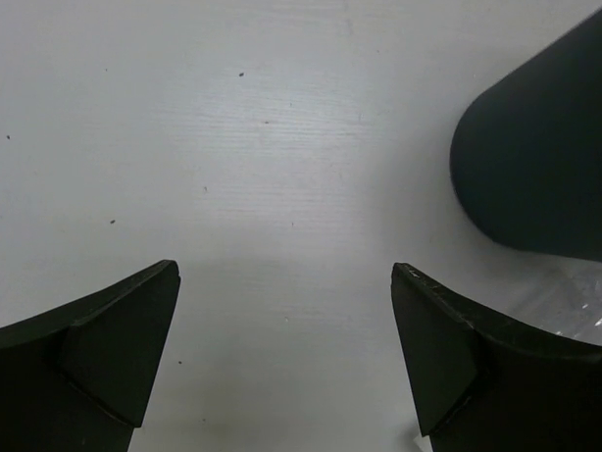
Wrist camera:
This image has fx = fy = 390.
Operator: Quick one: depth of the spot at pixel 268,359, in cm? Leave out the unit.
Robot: 31.4
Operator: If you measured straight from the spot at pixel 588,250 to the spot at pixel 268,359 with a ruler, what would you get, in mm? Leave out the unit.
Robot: 235
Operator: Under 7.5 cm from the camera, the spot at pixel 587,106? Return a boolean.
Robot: false
